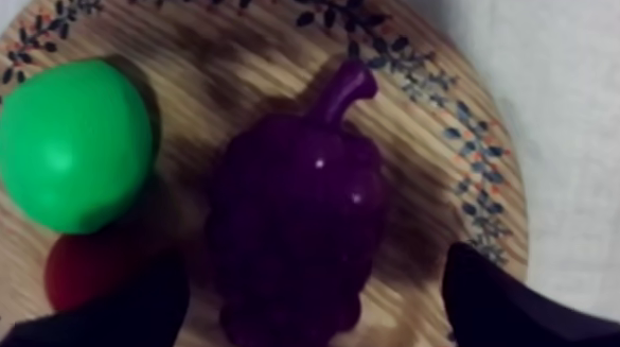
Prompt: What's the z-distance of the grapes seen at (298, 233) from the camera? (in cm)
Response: 12.3 cm, roughly.

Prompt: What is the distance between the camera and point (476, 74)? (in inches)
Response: It's 6.0 in away.

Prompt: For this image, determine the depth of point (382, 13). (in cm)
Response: 14.9 cm from the camera.

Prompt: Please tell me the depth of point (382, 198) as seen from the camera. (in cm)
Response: Around 12.5 cm.

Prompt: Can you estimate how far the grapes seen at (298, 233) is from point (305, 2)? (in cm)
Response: Looks like 8.8 cm.

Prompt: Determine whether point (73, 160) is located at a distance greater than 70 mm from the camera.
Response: Yes

